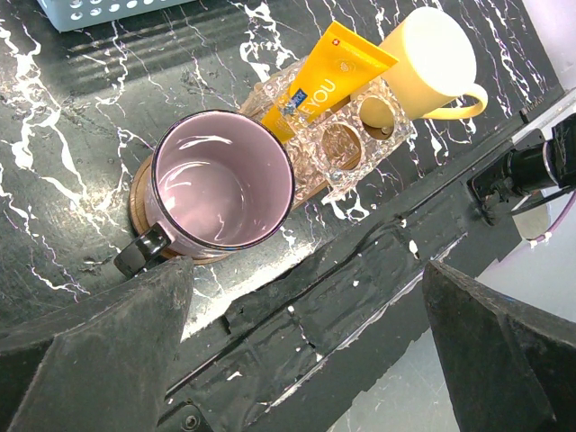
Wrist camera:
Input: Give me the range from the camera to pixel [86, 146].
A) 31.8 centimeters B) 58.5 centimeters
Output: A
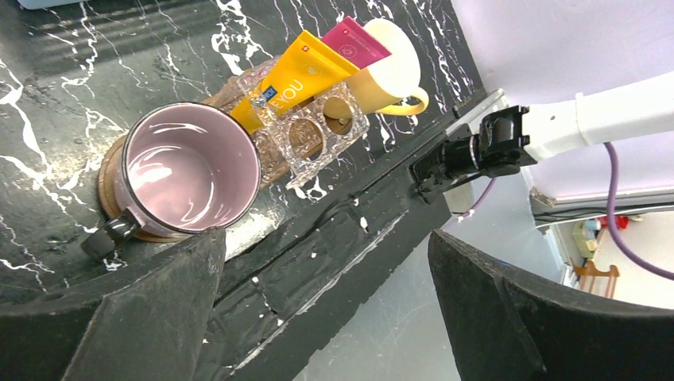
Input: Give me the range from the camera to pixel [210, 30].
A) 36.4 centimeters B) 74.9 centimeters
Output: A
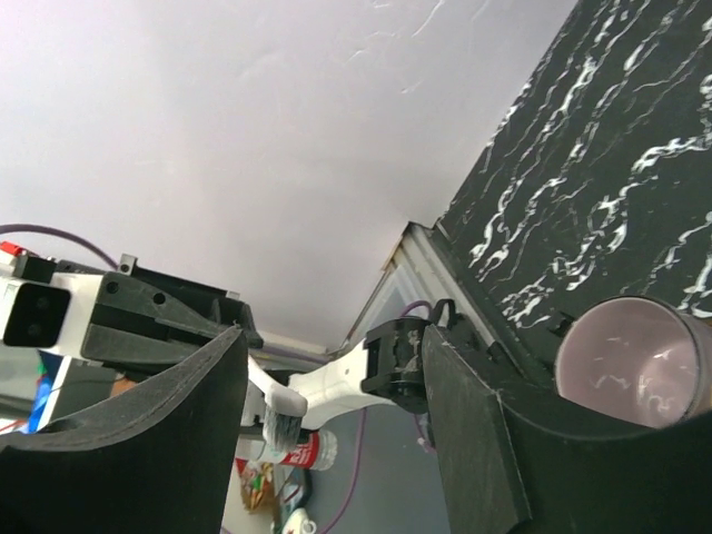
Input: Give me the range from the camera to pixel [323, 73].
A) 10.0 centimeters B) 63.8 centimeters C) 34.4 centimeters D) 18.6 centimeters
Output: B
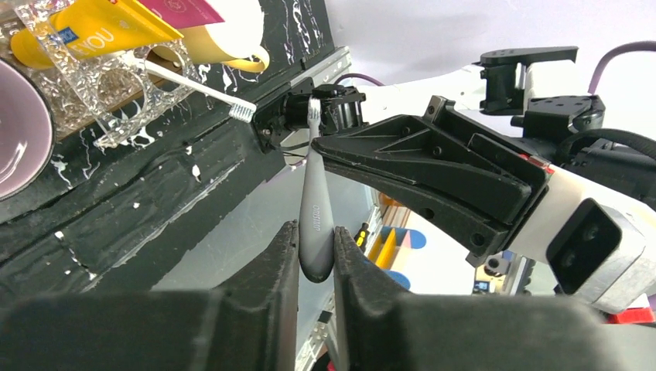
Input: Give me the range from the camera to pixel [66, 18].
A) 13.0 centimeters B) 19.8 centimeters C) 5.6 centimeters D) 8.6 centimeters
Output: B
